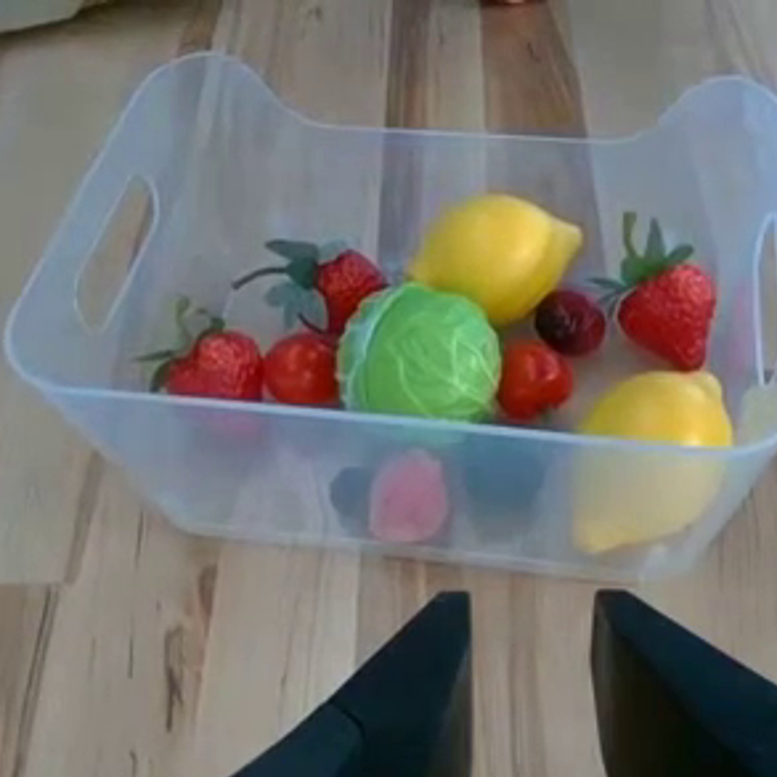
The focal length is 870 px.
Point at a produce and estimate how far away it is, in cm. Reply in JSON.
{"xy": [494, 253], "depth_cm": 28.0}
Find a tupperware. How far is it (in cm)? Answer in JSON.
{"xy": [247, 173], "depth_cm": 32.4}
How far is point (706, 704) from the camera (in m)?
0.074
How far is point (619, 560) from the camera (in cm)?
24.9
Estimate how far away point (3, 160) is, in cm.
37.9
